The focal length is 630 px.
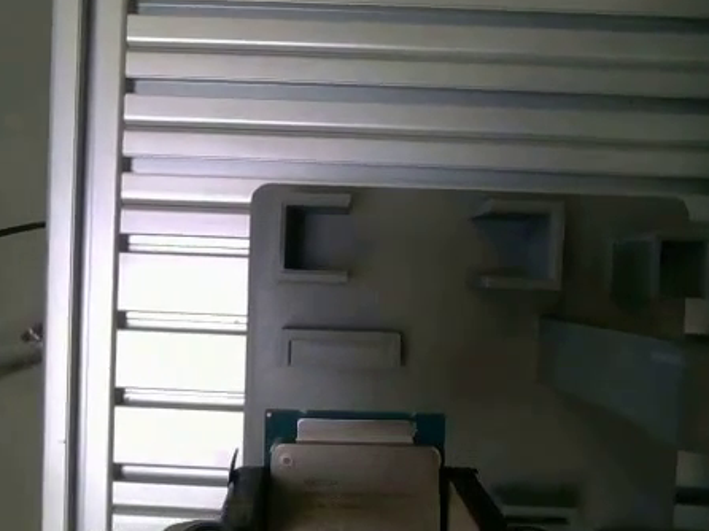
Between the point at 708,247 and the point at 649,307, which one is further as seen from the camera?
the point at 649,307

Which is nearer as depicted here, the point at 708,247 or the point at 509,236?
the point at 708,247

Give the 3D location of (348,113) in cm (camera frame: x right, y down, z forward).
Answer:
(-0.3, -7.6, 32.0)

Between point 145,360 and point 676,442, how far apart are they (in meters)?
0.238

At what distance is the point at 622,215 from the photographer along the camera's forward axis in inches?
12.62

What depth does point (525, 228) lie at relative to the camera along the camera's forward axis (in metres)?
0.309

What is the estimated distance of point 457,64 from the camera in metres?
0.324

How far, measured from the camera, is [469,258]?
1.033 ft

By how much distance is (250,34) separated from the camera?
1.043 ft

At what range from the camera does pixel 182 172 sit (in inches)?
12.42

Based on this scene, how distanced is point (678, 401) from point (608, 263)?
0.147m

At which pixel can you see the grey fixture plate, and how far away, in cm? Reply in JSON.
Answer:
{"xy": [431, 307], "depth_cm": 31.4}

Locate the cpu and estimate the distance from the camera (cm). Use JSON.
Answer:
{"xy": [353, 520], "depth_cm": 15.3}

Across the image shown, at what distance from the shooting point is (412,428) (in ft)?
0.535

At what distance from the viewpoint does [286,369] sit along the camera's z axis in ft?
1.010

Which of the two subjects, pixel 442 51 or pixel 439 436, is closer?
pixel 439 436

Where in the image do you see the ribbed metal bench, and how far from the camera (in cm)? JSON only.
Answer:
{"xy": [431, 53], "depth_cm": 32.3}

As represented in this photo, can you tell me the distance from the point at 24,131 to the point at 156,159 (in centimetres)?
96.7

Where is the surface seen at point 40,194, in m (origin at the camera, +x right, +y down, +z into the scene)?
(-0.576, -0.130, 1.116)

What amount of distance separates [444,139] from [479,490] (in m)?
0.211
